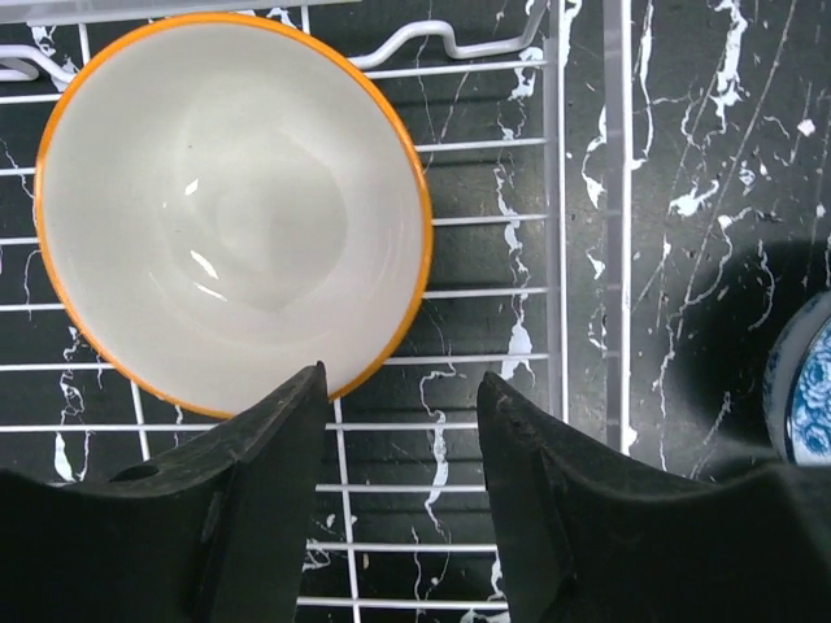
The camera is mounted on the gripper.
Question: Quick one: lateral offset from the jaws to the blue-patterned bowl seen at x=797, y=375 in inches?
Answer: 5.4 in to the right.

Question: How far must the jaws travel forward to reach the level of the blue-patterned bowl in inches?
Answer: Around 0.6 in.

